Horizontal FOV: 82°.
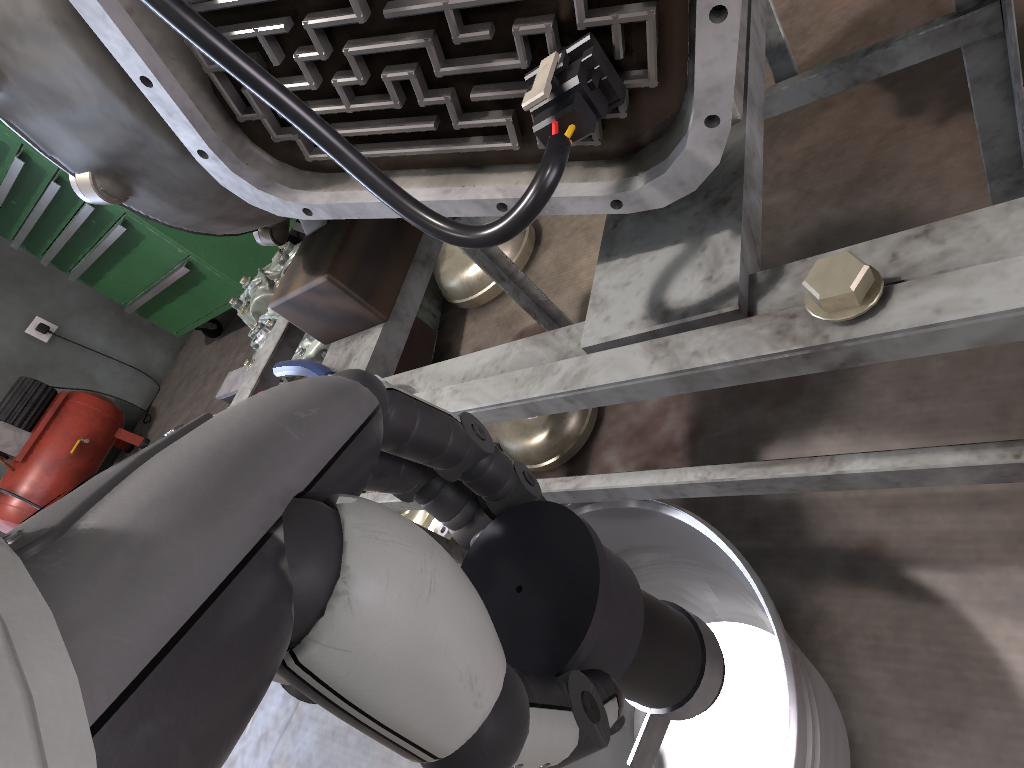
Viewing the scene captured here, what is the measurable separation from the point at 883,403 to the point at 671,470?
38.6 cm

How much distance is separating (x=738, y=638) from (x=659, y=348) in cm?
46.8

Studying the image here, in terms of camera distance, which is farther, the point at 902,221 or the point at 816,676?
the point at 902,221

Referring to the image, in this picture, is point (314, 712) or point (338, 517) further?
point (314, 712)

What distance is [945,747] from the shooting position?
467mm

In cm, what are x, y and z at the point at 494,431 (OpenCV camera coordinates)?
(-3.1, 8.3, 102.7)

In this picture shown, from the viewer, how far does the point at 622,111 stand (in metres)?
0.24

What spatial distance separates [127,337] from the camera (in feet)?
8.87

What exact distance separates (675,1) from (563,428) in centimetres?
67.1

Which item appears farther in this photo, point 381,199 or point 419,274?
point 419,274

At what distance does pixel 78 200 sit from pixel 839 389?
211.2 centimetres

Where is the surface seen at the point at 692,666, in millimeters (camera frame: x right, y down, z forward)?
(51, 79, 165)

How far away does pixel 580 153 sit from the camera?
10.72 inches

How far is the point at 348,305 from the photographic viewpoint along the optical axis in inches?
17.51

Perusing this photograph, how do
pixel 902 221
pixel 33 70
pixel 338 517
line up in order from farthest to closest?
pixel 902 221, pixel 33 70, pixel 338 517

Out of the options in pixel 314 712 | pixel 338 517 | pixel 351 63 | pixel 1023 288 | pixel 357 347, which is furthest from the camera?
pixel 314 712

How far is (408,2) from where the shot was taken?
0.23 metres

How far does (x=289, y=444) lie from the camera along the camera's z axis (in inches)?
3.21

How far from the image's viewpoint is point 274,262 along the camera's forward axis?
4.946 feet

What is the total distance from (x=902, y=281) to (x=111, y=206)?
213.1cm

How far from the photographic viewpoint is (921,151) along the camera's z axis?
2.517 ft

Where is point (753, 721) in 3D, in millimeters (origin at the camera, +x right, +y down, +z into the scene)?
(228, 319, 555)

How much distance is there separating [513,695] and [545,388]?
0.697 feet
